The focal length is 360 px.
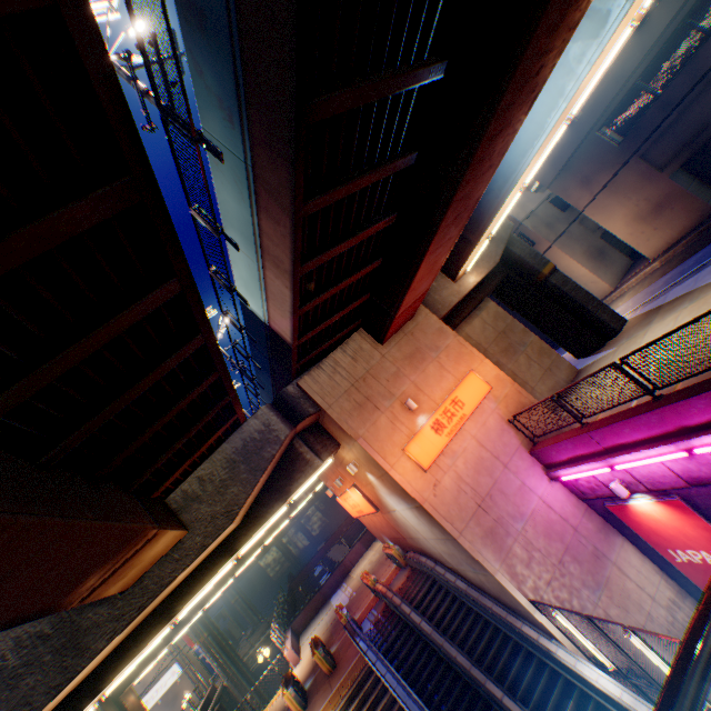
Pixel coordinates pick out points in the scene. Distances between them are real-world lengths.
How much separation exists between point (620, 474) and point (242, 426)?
12.1 metres

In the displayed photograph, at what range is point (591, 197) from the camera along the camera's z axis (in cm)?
2494

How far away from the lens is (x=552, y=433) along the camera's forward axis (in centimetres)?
1380

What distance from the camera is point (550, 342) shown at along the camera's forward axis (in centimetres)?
3269

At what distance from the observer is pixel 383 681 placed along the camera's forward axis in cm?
1257

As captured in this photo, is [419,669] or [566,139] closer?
[419,669]

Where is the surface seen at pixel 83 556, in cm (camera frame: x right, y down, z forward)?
(-474, 350, 620)

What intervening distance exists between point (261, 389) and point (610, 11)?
17896mm

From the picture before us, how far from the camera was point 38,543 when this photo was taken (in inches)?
187

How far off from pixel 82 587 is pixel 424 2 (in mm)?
12261

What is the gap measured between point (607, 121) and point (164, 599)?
110ft

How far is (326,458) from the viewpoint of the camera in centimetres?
1376

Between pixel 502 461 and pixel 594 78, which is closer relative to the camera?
pixel 594 78

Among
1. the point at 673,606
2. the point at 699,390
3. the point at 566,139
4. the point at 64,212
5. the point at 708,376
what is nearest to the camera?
the point at 64,212

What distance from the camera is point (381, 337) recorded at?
1389cm

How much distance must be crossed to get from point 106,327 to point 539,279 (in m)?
19.8

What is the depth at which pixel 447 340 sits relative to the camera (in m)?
14.9

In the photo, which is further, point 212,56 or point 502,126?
point 502,126

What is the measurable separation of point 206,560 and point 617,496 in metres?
13.5

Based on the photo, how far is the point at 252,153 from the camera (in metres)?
6.26

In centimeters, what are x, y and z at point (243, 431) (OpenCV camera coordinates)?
(-386, 263, 1230)

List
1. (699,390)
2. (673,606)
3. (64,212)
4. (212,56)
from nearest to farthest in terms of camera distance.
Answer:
1. (64,212)
2. (212,56)
3. (699,390)
4. (673,606)

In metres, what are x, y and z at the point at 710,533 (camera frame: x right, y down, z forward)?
(9.59, 4.82, 9.61)
